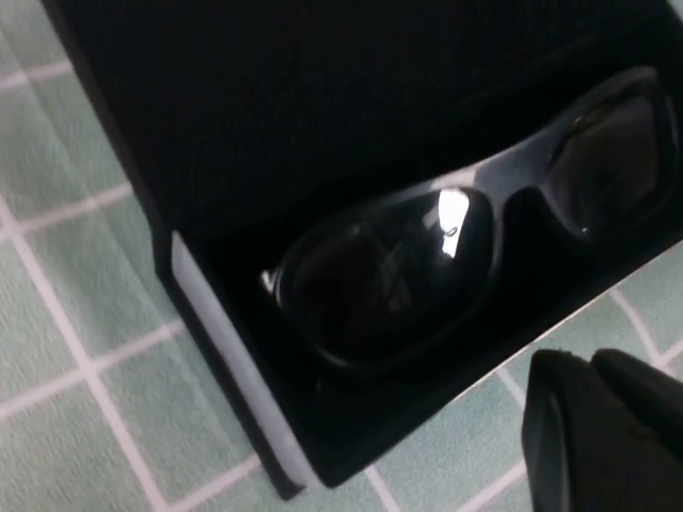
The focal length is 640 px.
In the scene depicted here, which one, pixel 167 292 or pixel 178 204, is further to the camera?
pixel 167 292

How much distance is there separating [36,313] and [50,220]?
2.7 cm

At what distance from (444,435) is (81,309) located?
106 mm

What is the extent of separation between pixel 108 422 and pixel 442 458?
0.296 ft

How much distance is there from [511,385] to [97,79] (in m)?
0.136

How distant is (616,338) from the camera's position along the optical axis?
198 mm

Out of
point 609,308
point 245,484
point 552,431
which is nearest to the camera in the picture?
point 552,431

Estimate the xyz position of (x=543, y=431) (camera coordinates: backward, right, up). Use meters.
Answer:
(-0.085, 0.027, -0.022)

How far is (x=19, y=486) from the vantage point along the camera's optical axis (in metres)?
0.161

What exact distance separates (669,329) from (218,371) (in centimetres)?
13.9

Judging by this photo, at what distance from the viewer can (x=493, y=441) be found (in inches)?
7.15

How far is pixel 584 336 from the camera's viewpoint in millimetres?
196

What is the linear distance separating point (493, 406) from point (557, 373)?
8.8cm

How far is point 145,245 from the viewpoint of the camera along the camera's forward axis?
7.41 inches

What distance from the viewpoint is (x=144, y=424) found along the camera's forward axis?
0.562ft

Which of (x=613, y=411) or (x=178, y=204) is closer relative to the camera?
(x=613, y=411)

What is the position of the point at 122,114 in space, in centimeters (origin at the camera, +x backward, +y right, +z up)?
(-14.1, -4.7, 3.3)

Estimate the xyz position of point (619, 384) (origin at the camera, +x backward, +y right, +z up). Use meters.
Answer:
(-0.096, 0.042, -0.018)

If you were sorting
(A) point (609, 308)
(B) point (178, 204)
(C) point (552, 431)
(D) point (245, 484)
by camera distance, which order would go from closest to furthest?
(C) point (552, 431), (B) point (178, 204), (D) point (245, 484), (A) point (609, 308)

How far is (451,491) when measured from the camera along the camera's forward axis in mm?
177

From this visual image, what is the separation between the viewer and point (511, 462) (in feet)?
0.596

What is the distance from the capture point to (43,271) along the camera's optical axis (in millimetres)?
179
